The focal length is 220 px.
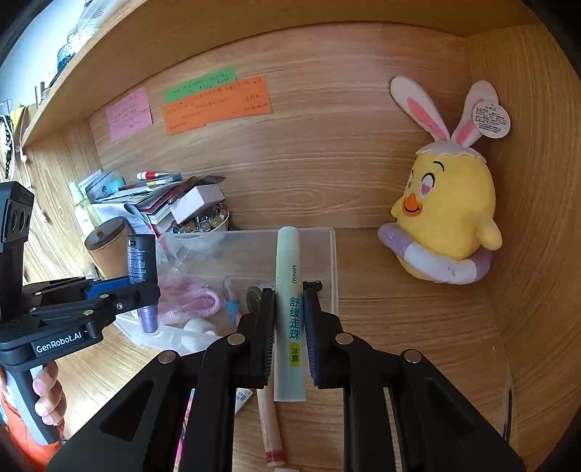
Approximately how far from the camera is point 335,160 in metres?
0.328

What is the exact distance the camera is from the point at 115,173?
1.380 feet

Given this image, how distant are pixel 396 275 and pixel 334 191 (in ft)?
0.547

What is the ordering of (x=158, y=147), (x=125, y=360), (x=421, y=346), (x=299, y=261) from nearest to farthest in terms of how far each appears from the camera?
1. (x=299, y=261)
2. (x=421, y=346)
3. (x=125, y=360)
4. (x=158, y=147)

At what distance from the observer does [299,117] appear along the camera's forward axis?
11.78 inches

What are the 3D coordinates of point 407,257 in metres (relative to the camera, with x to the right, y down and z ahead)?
(0.130, 0.017, 0.215)

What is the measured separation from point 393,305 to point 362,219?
17.5 centimetres

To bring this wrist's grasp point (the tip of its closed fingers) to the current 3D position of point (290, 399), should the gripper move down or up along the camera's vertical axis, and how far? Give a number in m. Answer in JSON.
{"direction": "down", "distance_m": 0.039}

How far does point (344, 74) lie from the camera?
0.244m

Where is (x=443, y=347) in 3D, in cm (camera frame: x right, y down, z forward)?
(17.4, 11.7, 18.3)

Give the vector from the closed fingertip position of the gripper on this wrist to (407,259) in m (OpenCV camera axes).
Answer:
(0.130, -0.018, 0.086)

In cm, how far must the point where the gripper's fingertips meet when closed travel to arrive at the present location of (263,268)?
19.9

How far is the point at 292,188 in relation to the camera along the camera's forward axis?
37.1 cm

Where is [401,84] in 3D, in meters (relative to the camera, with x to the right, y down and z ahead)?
(0.154, -0.209, 0.215)

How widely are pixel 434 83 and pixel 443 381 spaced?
1.172 ft

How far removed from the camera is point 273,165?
0.353 meters

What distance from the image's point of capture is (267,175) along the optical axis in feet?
1.202

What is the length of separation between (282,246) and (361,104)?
0.855 feet

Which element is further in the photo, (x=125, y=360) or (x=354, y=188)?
(x=354, y=188)

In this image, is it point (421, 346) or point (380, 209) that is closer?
point (421, 346)

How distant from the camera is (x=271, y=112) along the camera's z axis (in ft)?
0.985

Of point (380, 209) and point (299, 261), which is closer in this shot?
point (299, 261)

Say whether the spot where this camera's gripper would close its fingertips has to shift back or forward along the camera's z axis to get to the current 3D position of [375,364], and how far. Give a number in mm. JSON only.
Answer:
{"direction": "back", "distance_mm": 67}

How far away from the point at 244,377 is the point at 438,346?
0.753ft

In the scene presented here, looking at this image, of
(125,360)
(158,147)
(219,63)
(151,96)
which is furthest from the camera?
(158,147)

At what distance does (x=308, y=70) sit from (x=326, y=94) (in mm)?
46

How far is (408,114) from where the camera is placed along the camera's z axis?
24.6 cm
